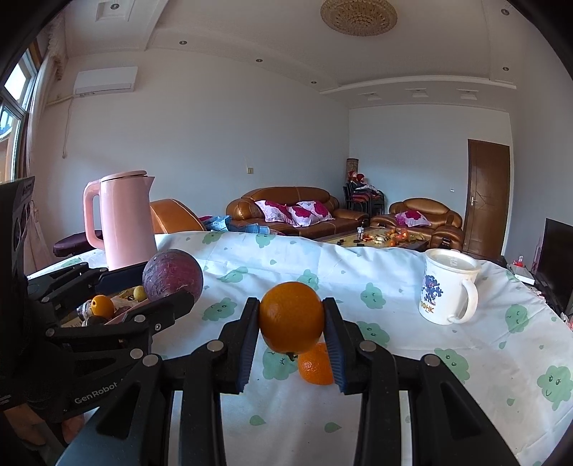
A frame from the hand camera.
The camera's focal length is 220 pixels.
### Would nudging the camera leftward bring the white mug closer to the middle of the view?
No.

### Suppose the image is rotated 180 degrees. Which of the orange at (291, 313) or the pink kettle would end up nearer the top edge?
The orange.

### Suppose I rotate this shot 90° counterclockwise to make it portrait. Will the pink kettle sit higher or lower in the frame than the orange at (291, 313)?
Lower.

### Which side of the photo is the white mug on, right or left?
Right.

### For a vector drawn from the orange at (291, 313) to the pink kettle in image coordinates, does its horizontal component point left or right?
Left.

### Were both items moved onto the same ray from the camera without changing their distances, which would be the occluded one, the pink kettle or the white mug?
The pink kettle.

